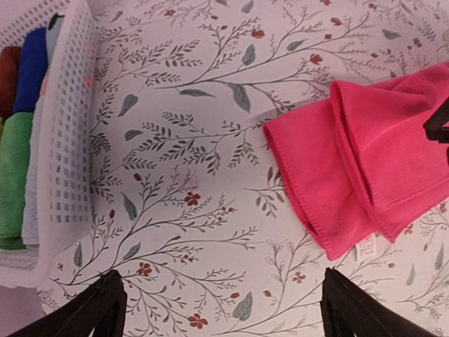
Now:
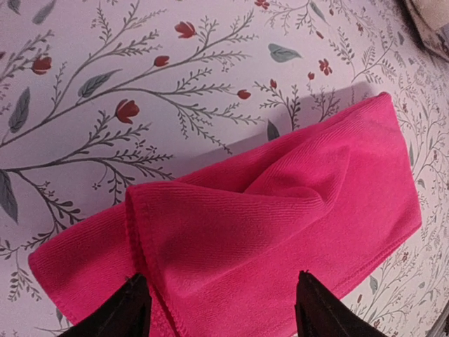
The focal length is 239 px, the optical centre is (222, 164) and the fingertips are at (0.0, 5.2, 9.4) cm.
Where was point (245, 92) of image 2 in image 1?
[375, 54]
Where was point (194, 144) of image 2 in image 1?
[353, 77]
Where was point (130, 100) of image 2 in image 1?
[317, 54]
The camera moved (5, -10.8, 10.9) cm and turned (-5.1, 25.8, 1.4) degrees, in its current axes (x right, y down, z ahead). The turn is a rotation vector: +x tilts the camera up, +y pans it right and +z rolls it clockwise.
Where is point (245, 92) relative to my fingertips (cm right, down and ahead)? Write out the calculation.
Same point in image 1: (375, 54)
Lens distortion: too large to triangulate
Depth: about 16.4 cm
Right of the camera: about 1.7 cm
Down from the camera: about -5.1 cm
Offset = (right, down, depth) - fingertips = (1.7, -5.1, 16.4) - (0.0, 5.2, 9.4) = (1.7, -10.3, 7.0) cm
Between the fingers? no
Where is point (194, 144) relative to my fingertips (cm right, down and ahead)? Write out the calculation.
Same point in image 1: (353, 77)
Lens distortion: too large to triangulate
Depth: about 14.9 cm
Right of the camera = (x - centre x) * depth / focal length = (194 - 222) * 14.9 / 239 = -1.7 cm
Down from the camera = (y - centre y) * depth / focal length = (144 - 164) * 14.9 / 239 = -1.2 cm
Offset = (right, down, depth) - fingertips = (-1.7, -1.2, 14.9) - (0.0, 5.2, 9.4) = (-1.7, -6.4, 5.5) cm
Between the fingers? no
